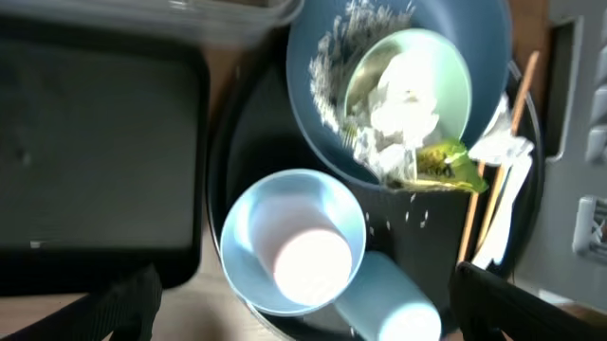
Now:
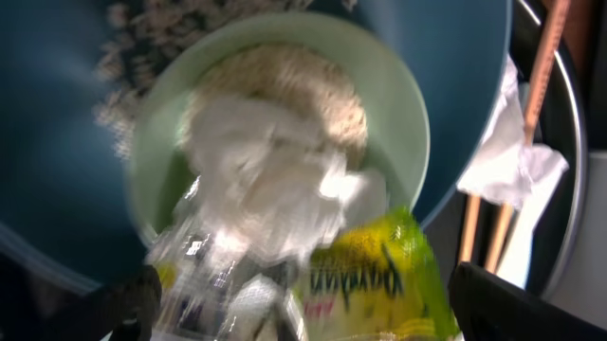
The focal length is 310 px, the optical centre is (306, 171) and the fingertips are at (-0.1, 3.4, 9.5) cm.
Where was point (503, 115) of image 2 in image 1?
[500, 119]
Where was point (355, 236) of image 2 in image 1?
[428, 150]
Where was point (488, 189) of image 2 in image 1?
[490, 158]
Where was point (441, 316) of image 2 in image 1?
[476, 183]
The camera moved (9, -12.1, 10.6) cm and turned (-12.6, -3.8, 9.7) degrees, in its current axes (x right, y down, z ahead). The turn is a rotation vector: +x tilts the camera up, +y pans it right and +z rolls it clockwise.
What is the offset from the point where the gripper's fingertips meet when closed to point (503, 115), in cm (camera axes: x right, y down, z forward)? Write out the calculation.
Same point in image 1: (500, 119)
Lens distortion: small
With the camera's turn undone = (500, 119) rotated by (12.6, 3.8, -9.7) degrees = (528, 2)
Disparity in y = 2 - 115 = -113 px
Pixels from centre = 2 - 171 = -169 px
Depth = (focal length × move down - pixels from centre × move ahead) / disparity = (310 × (-12.1) - (-169) × 10.6) / (-113) = (-3751 - (-1791.4)) / (-113) = -1959.6 / (-113) = 17.3 cm
Right of the camera = (x - centre x) × depth / focal length = (503 - 306) × 17.3 / 310 = 11.0 cm
Down from the camera = (y - centre y) × depth / focal length = (115 - 171) × 17.3 / 310 = -3.1 cm
Offset = (right, down, depth) - fingertips = (11.0, -3.1, 17.3) - (-0.1, 3.4, 9.5) = (11.1, -6.5, 7.8) cm
Would closing now pinch that exact spot? no
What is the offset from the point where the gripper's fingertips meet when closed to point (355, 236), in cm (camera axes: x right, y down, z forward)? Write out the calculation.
Same point in image 1: (428, 150)
Lens distortion: small
With the camera's turn undone = (428, 150) rotated by (12.6, 3.8, -9.7) degrees = (447, 54)
Disparity in y = 54 - 236 = -182 px
Pixels from centre = 54 - 171 = -117 px
Depth = (focal length × move down - pixels from centre × move ahead) / disparity = (310 × (-12.1) - (-117) × 10.6) / (-182) = (-3751 - (-1240.2)) / (-182) = -2510.8 / (-182) = 13.8 cm
Right of the camera = (x - centre x) × depth / focal length = (355 - 306) × 13.8 / 310 = 2.2 cm
Down from the camera = (y - centre y) × depth / focal length = (236 - 171) × 13.8 / 310 = 2.9 cm
Offset = (right, down, depth) - fingertips = (2.2, 2.9, 13.8) - (-0.1, 3.4, 9.5) = (2.3, -0.5, 4.3) cm
Would closing now pinch that exact spot? no
